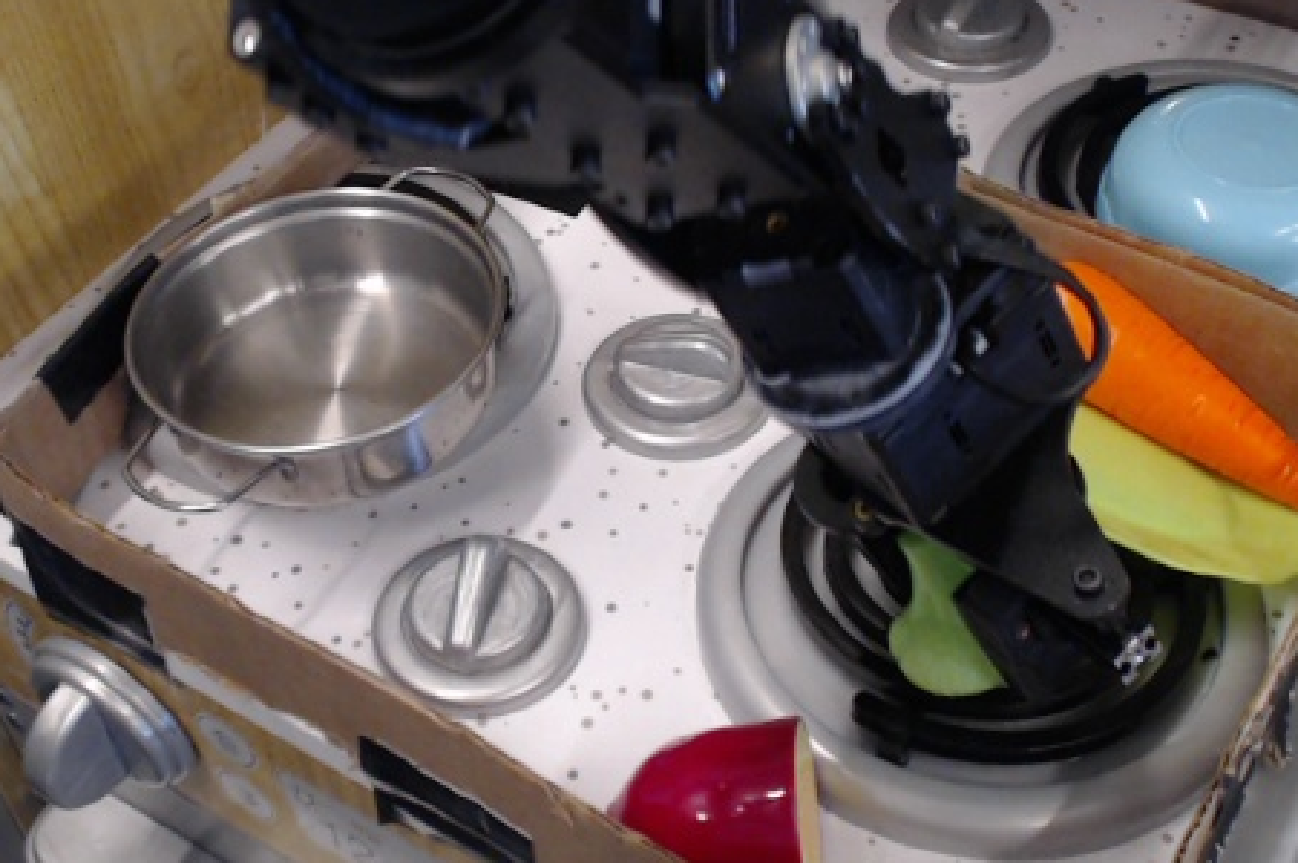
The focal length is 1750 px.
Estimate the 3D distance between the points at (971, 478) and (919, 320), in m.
0.045
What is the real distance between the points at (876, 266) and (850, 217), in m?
0.013
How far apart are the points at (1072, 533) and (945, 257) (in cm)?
6.1
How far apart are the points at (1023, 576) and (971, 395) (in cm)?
3.5
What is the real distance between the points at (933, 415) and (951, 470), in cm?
1.7
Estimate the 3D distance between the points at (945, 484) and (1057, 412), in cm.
2.7
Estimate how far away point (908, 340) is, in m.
0.308
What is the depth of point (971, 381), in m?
0.327
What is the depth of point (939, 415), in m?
0.327
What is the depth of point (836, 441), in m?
0.352
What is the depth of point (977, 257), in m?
0.317
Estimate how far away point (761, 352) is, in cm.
31.4
